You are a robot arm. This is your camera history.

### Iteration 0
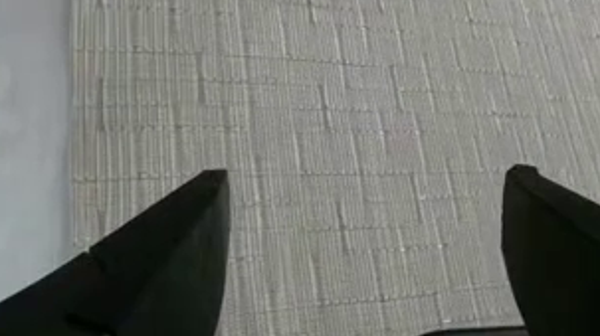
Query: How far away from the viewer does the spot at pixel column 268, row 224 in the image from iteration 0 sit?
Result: Estimated at 26.6 centimeters.
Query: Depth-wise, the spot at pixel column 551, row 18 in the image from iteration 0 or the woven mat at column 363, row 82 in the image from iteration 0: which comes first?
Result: The woven mat at column 363, row 82 in the image from iteration 0 is in front.

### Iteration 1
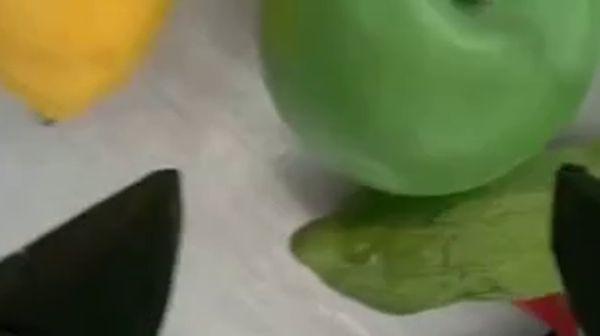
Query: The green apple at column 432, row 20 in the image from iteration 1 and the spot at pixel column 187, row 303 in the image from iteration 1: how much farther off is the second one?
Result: The spot at pixel column 187, row 303 in the image from iteration 1 is farther by 9.4 centimeters.

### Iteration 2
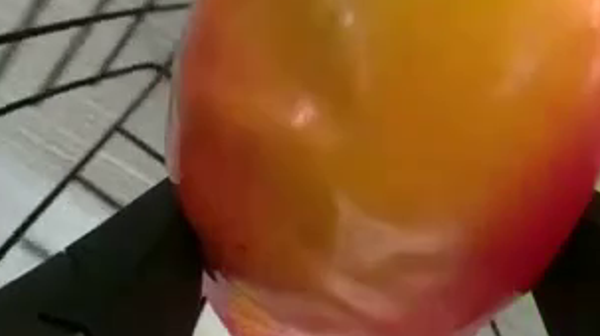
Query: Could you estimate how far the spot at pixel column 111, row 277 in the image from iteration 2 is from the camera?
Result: The depth is 7.1 centimeters.
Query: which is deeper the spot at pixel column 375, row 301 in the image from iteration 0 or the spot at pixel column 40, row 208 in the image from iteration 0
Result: I'd go with the spot at pixel column 375, row 301 in the image from iteration 0.
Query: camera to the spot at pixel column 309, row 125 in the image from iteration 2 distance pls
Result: Around 7.0 centimeters.
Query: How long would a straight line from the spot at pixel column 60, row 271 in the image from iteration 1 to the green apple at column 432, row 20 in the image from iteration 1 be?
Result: About 8.1 centimeters, straight-line.
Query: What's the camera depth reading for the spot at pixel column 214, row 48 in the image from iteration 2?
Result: The depth is 7.4 centimeters.
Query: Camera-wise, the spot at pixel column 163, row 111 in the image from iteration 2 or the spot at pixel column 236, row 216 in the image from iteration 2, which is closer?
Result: Going with the spot at pixel column 236, row 216 in the image from iteration 2.
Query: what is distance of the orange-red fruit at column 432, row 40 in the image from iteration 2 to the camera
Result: I'd estimate 6.2 centimeters.
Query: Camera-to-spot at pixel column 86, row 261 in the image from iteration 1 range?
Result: It's about 7.5 centimeters away.
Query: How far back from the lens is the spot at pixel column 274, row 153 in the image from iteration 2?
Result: About 7.3 centimeters from the camera.
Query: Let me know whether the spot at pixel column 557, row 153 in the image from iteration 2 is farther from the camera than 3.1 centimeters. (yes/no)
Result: Yes.
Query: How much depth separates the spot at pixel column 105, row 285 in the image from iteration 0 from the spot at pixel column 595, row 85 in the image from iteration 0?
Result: by 29.7 centimeters
